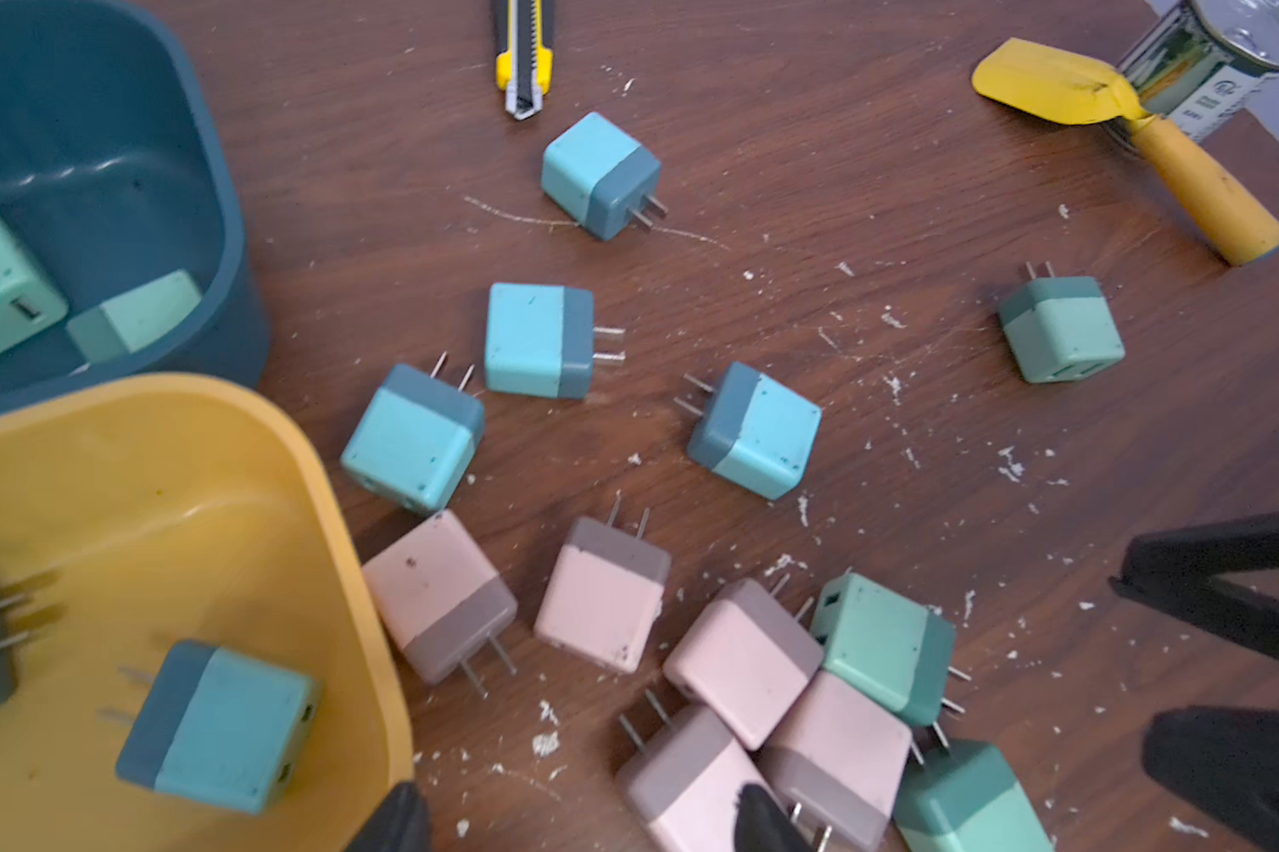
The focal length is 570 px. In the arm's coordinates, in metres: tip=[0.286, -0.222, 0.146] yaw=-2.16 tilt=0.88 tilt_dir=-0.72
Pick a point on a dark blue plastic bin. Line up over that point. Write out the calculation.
Dark blue plastic bin: pixel (19, 94)
Spot straight below the gripper: (520, 760)
Gap right in the picture ≈ -0.214 m
Gap up in the picture ≈ 0.234 m
Picture right, in the arm's axes = (cos(yaw), sin(yaw)) = (cos(-2.16), sin(-2.16)) = (-0.556, -0.831)
Picture up, in the arm's axes = (-sin(yaw), cos(yaw)) = (0.831, -0.556)
Move = gap right × picture right + gap up × picture up = -0.214 × (-0.556, -0.831) + 0.234 × (0.831, -0.556) = (0.313, 0.048) m
New position = tip + move = (0.286, -0.222) + (0.313, 0.048) = (0.599, -0.174) m
Length of the move = √(0.313² + 0.048²) = 0.317 m
Lined up before the move (within 0.02 m)? 0.317 ≥ 0.02, so no
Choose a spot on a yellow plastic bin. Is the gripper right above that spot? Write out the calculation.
Yellow plastic bin: pixel (280, 428)
Spot straight below the gripper: (520, 760)
Gap right in the picture ≈ -0.079 m
Gap up in the picture ≈ 0.088 m
Picture right, in the arm's axes = (cos(yaw), sin(yaw)) = (cos(-2.16), sin(-2.16)) = (-0.556, -0.831)
Picture up, in the arm's axes = (-sin(yaw), cos(yaw)) = (0.831, -0.556)
Move = gap right × picture right + gap up × picture up = -0.079 × (-0.556, -0.831) + 0.088 × (0.831, -0.556) = (0.117, 0.017) m
New position = tip + move = (0.286, -0.222) + (0.117, 0.017) = (0.403, -0.205) m
Length of the move = √(0.117² + 0.017²) = 0.118 m
Lined up (within 0.02 m)? 0.118 ≥ 0.02, so no
